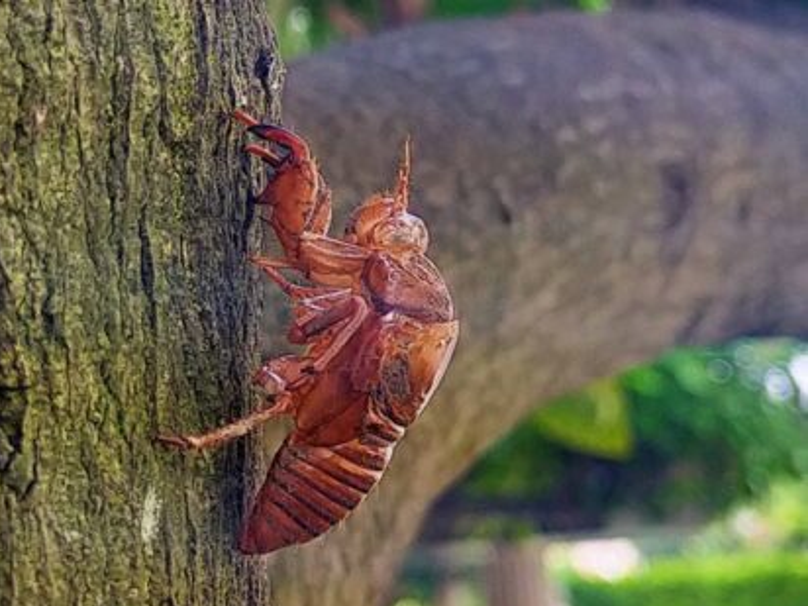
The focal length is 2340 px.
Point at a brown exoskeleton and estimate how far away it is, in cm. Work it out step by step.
Location: (342, 340)
Edges: (314, 536), (408, 148)
Span in pixels = sqrt((408 - 314)**2 + (536 - 148)**2) = 399 px
Physical span ~ 3.6 cm
Depth = focal length * physical span / span in pixels = 2340 * 3.6 / 399 = 21.1 cm
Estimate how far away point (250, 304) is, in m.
0.20
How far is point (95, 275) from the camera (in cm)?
18.7
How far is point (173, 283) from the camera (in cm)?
19.1
